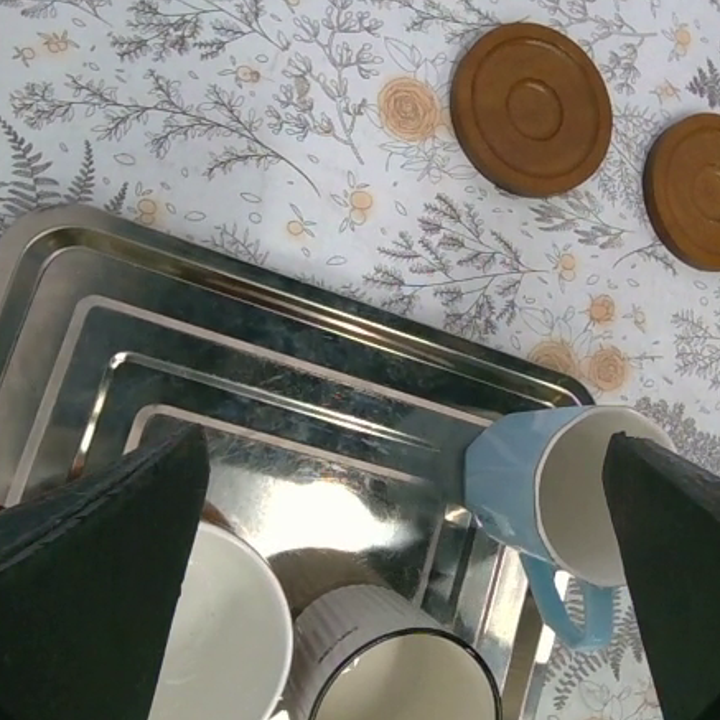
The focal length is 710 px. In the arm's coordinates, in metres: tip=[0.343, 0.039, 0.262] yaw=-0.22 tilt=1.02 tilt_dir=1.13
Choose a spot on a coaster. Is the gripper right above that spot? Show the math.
Coaster: at (532, 107)
Spot straight below the gripper: (256, 442)
Error right in the picture ~ 0.162 m
Error up in the picture ~ 0.209 m
Picture right, in the arm's axes = (cos(yaw), sin(yaw)) = (cos(-0.22), sin(-0.22)) = (0.976, -0.218)
Picture up, in the arm's axes = (-sin(yaw), cos(yaw)) = (0.218, 0.976)
Move = error right * picture right + error up * picture up = 0.162 * (0.976, -0.218) + 0.209 * (0.218, 0.976) = (0.204, 0.169) m
Target = tip + move = (0.343, 0.039) + (0.204, 0.169) = (0.547, 0.208) m
Distance to move = sqrt(0.204**2 + 0.169**2) = 0.265 m
Lined up (within 0.02 m)? 0.265 >= 0.02, so no
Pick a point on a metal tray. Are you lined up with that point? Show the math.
Metal tray: at (134, 333)
Spot straight below the gripper: (256, 442)
Error right in the picture ~ -0.063 m
Error up in the picture ~ 0.054 m
Picture right, in the arm's axes = (cos(yaw), sin(yaw)) = (cos(-0.22), sin(-0.22)) = (0.976, -0.218)
Picture up, in the arm's axes = (-sin(yaw), cos(yaw)) = (0.218, 0.976)
Move = error right * picture right + error up * picture up = -0.063 * (0.976, -0.218) + 0.054 * (0.218, 0.976) = (-0.050, 0.066) m
Target = tip + move = (0.343, 0.039) + (-0.050, 0.066) = (0.293, 0.105) m
Distance to move = sqrt((-0.050)**2 + 0.066**2) = 0.083 m
Lined up (within 0.02 m)? 0.083 >= 0.02, so no
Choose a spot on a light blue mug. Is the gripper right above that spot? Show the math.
Light blue mug: at (537, 501)
Spot straight below the gripper: (256, 442)
Error right in the picture ~ 0.110 m
Error up in the picture ~ -0.026 m
Picture right, in the arm's axes = (cos(yaw), sin(yaw)) = (cos(-0.22), sin(-0.22)) = (0.976, -0.218)
Picture up, in the arm's axes = (-sin(yaw), cos(yaw)) = (0.218, 0.976)
Move = error right * picture right + error up * picture up = 0.110 * (0.976, -0.218) + (-0.026) * (0.218, 0.976) = (0.102, -0.049) m
Target = tip + move = (0.343, 0.039) + (0.102, -0.049) = (0.445, -0.010) m
Distance to move = sqrt(0.102**2 + (-0.049)**2) = 0.113 m
Lined up (within 0.02 m)? 0.113 >= 0.02, so no
